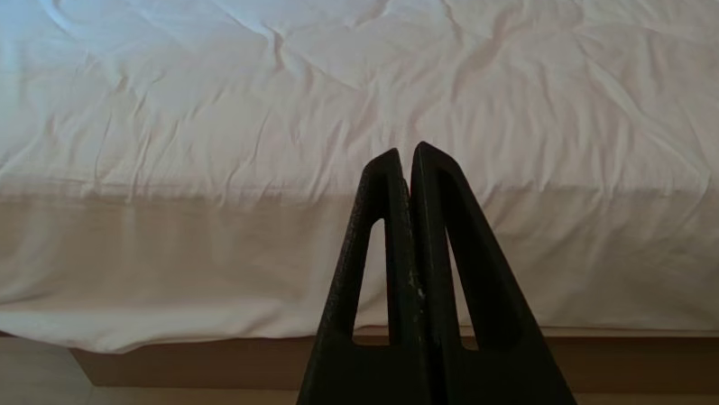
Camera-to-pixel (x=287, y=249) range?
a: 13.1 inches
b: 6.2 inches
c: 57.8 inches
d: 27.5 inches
d: 27.5 inches
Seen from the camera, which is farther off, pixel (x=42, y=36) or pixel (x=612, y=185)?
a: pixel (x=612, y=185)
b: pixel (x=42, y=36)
b: pixel (x=42, y=36)
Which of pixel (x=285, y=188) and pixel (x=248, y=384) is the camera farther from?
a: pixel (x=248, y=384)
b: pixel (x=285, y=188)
a: pixel (x=248, y=384)
